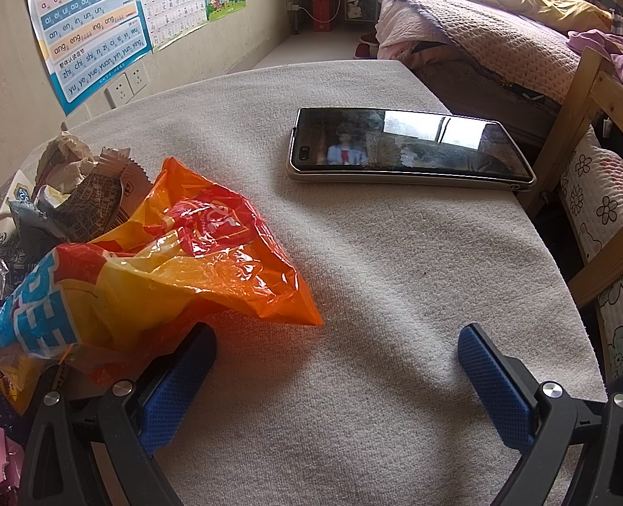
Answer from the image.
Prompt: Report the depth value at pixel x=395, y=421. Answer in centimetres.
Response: 9.2 centimetres

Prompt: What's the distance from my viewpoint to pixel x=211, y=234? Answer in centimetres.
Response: 10.9 centimetres

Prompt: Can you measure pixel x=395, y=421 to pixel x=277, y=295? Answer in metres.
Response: 0.063 metres

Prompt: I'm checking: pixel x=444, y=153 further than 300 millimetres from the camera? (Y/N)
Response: N

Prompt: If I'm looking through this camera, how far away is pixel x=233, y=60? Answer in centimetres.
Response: 120.4 centimetres

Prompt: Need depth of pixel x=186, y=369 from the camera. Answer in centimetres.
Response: 8.7 centimetres

